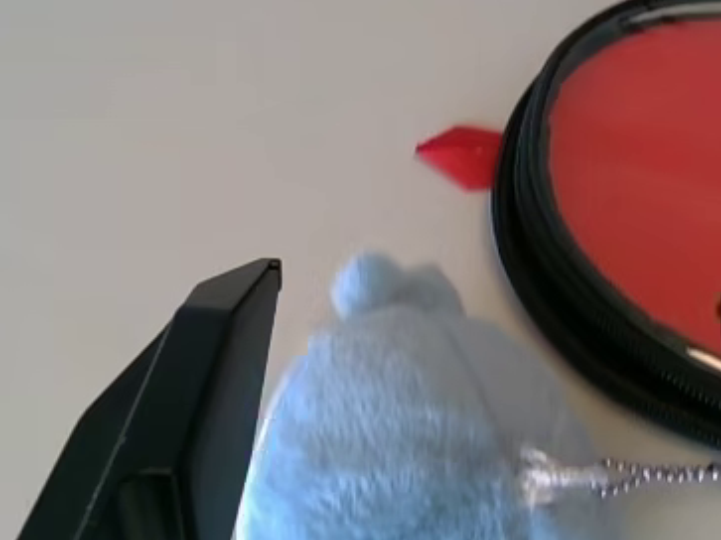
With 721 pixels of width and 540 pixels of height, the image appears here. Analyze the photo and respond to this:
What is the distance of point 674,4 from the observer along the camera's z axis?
0.283 metres

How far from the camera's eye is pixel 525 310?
23.4cm

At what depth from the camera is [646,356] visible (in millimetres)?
212

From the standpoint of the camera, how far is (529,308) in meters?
0.238
